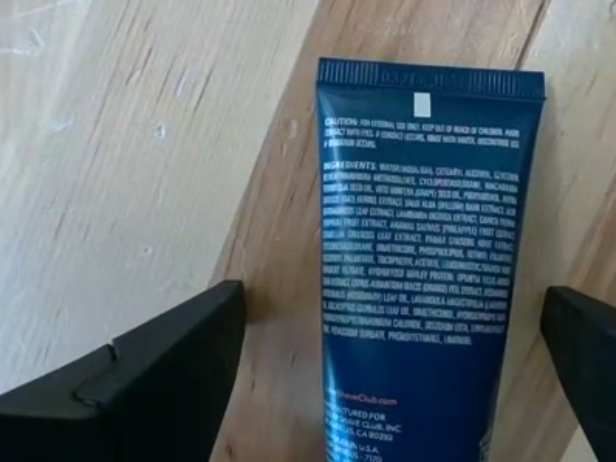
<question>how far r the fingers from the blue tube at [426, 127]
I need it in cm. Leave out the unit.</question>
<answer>4.1</answer>
